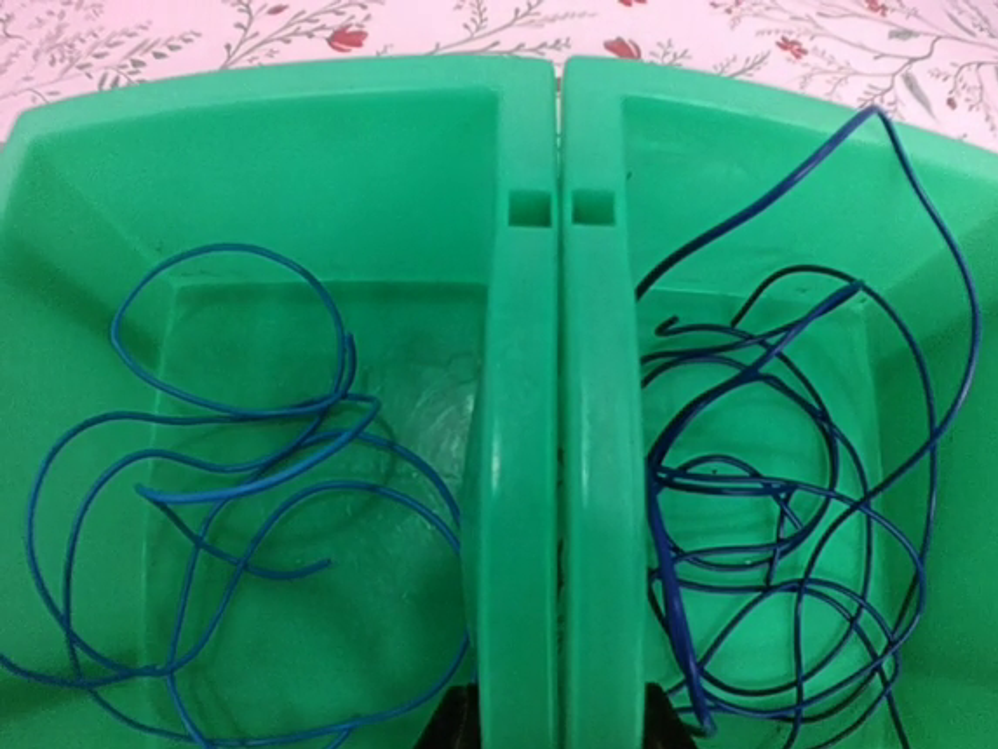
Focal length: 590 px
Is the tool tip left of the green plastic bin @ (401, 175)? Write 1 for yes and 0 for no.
0
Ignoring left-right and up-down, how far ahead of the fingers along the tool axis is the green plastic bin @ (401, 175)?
Around 5.9 cm.
